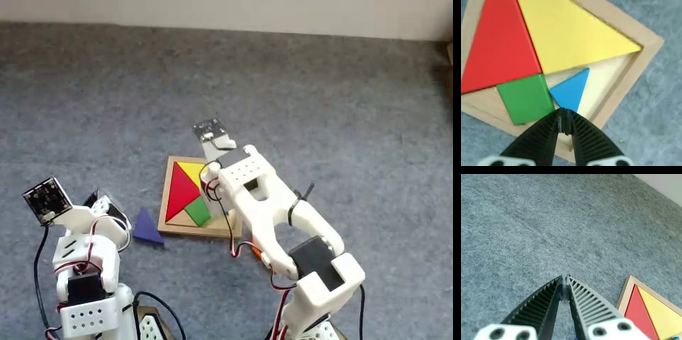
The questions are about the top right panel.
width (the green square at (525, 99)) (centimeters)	3.6
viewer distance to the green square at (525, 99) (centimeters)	11.9
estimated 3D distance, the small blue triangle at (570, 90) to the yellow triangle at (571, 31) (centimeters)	4.3
